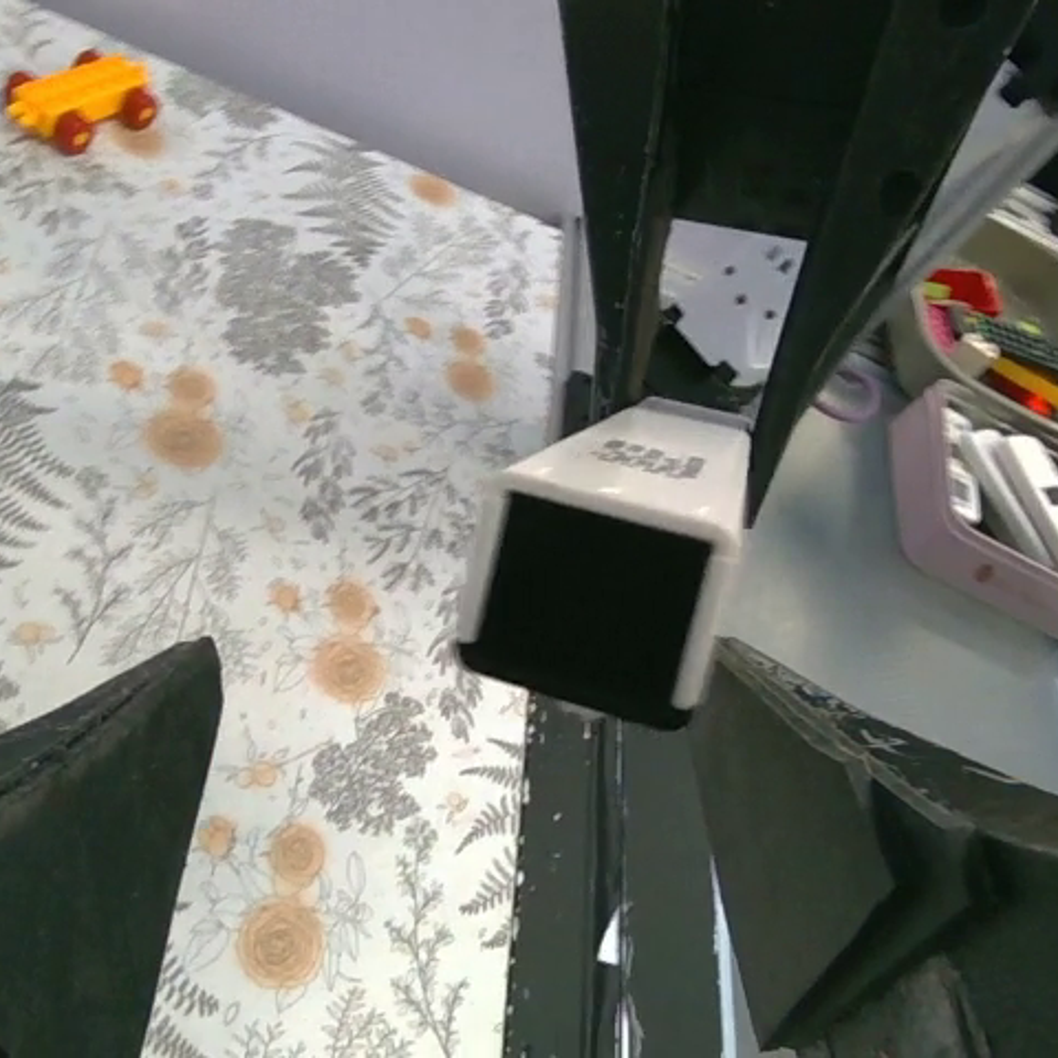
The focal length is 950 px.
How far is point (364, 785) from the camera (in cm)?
49.0
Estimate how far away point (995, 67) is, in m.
0.156
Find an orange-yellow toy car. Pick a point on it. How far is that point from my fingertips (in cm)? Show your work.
Where the fingertips would meet: pixel (446, 658), depth ~ 14.9 cm
Orange-yellow toy car: pixel (56, 104), depth ~ 64.6 cm
Ahead = object depth - fingertip depth = 64.6 - 14.9 = 49.7 cm
Right of the fingertips ~ -27.6 cm
Down from the fingertips ~ -31.7 cm
Distance = sqrt(ahead**2 + right**2 + down**2) = sqrt(49.7**2 + (-27.6)**2 + (-31.7)**2) = 65.1 cm
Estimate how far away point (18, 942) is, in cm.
8.1
